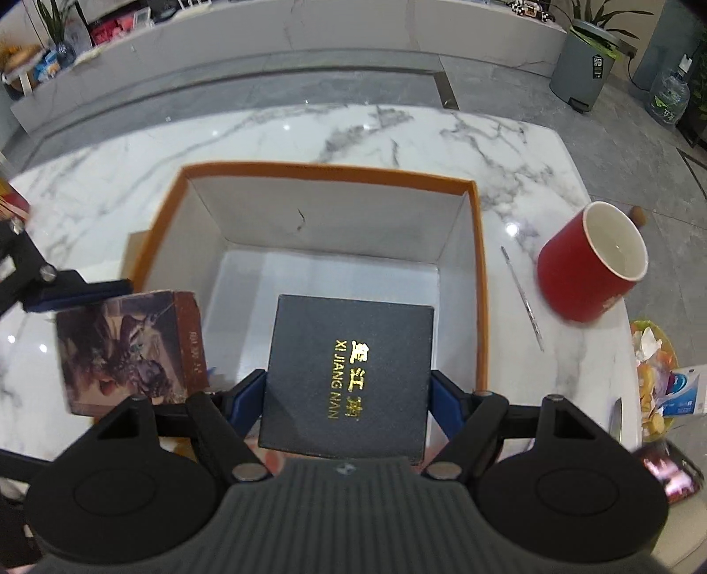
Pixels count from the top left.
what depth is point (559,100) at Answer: Approx. 41.4 in
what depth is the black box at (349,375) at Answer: Approx. 4.6 in
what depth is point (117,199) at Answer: Approx. 13.5 in
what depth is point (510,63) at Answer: Approx. 43.3 in
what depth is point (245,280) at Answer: Approx. 11.4 in
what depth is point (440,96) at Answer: Approx. 40.2 in
